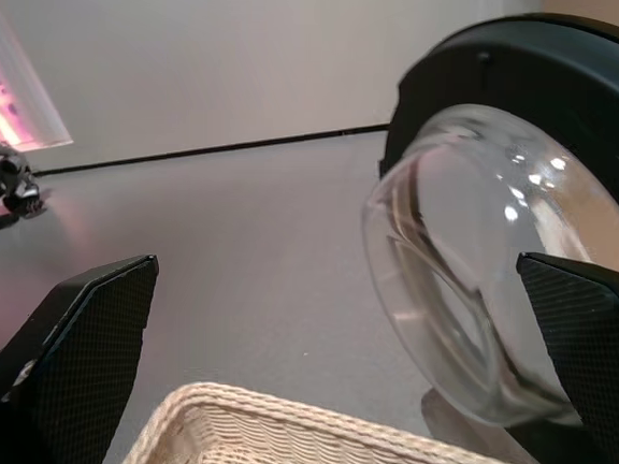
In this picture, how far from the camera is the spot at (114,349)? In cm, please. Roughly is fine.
~8 cm

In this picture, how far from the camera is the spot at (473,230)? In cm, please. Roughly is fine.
~34 cm

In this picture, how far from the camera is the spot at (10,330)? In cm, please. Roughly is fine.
~117 cm

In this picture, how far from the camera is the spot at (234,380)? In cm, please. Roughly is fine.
~83 cm

